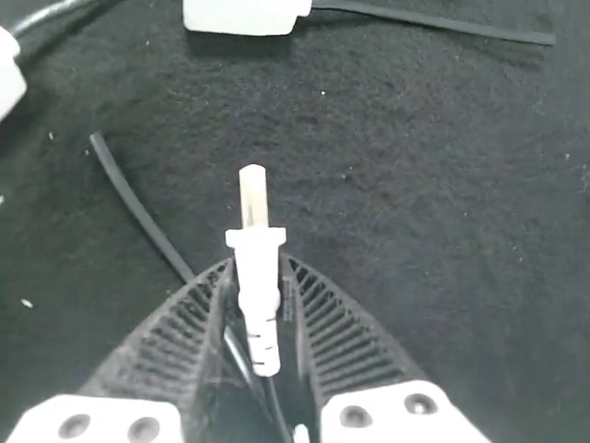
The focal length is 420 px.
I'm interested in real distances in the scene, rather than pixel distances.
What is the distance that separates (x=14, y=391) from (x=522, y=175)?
22.6cm

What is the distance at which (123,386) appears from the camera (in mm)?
82

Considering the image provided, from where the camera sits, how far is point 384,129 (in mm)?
193

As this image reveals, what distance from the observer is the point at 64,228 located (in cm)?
15.8

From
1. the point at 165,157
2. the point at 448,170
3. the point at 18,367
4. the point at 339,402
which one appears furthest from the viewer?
the point at 448,170

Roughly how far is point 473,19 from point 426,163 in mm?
89

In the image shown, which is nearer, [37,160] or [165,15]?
[37,160]

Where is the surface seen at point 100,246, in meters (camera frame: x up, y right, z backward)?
(-0.012, -0.071, -0.158)

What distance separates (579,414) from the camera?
0.573 ft

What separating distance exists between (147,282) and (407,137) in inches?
5.11

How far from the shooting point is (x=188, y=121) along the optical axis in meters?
0.18

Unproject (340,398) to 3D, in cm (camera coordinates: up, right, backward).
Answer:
(-3.4, 1.0, -7.9)

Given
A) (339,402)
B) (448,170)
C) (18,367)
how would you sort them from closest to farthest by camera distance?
(339,402) < (18,367) < (448,170)

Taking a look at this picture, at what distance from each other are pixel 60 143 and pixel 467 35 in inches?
7.85

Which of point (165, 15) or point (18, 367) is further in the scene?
point (165, 15)

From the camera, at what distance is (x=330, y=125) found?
0.19 metres

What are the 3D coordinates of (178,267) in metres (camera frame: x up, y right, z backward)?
(-0.020, -0.043, -0.161)

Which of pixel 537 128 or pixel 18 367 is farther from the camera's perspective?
pixel 537 128

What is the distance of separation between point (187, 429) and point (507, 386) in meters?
0.15

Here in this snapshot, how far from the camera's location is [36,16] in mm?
177

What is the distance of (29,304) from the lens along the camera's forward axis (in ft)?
0.49

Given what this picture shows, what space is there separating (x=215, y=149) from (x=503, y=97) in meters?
0.15

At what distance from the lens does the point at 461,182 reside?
0.634 feet
